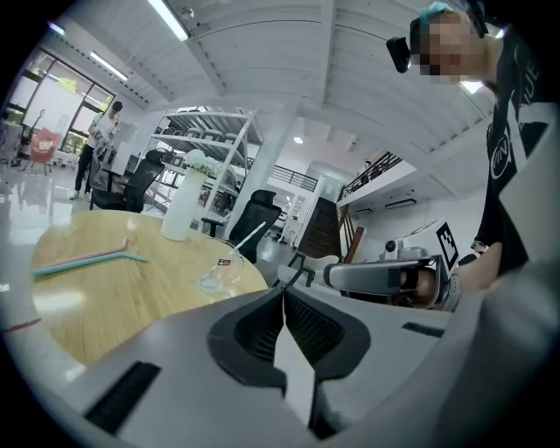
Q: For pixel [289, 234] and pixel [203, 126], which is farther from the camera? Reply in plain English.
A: Pixel [289, 234] is the farther one.
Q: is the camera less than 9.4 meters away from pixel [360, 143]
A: yes
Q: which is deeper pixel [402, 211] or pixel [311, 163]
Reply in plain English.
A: Farther: pixel [311, 163]
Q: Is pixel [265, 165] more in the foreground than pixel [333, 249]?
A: yes
